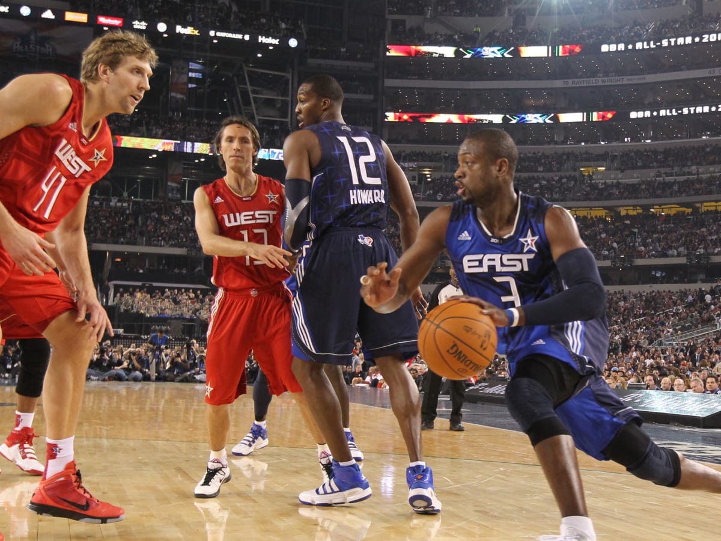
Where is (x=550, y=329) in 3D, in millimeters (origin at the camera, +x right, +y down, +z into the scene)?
(804, 250, 2928)

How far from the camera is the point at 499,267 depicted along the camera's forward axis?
10.2 ft

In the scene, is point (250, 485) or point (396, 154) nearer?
point (250, 485)

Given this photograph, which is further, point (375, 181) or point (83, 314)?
point (375, 181)

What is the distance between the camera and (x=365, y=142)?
13.8 ft

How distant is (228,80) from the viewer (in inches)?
1608

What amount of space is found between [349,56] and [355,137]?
39.0m

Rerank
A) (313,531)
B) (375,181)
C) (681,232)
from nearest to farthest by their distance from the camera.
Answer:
1. (313,531)
2. (375,181)
3. (681,232)

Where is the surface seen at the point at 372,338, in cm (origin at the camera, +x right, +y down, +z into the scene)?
(7, 38, 393)

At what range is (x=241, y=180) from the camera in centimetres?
461

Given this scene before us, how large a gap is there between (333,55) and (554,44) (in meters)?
15.2

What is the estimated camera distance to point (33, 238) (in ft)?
8.94

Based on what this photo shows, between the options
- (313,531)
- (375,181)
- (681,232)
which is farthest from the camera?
(681,232)

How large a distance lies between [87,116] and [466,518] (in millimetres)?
2719

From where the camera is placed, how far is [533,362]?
2.90 metres

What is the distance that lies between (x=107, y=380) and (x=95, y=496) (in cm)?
1555

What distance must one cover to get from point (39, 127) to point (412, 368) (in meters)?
16.7

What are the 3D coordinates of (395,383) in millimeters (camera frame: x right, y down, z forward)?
(197, 632, 3885)

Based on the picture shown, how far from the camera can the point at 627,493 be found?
4363 millimetres

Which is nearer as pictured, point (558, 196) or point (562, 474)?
point (562, 474)

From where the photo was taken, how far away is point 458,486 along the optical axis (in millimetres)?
4426

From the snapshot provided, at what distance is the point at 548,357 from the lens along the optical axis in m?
2.88

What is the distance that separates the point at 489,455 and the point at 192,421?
3.91 meters
